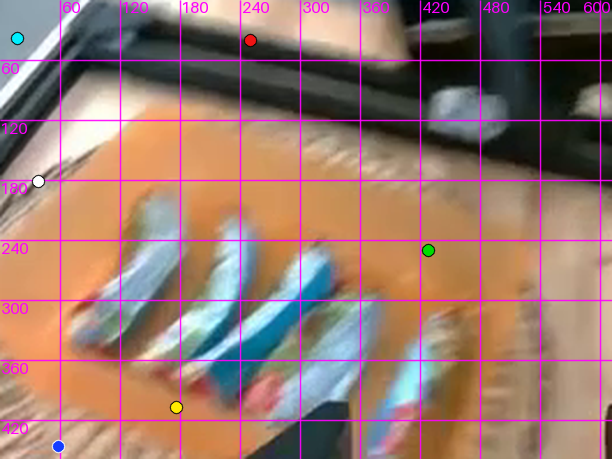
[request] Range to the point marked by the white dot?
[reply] About 536 mm
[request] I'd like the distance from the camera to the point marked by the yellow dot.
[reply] About 374 mm
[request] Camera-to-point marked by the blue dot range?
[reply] About 398 mm
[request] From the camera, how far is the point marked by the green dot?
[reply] About 476 mm
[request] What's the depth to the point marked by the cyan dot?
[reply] About 2214 mm
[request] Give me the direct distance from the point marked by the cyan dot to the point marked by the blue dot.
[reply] About 2026 mm
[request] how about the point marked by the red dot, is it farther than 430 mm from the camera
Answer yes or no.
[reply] Yes
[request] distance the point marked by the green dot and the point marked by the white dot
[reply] About 267 mm
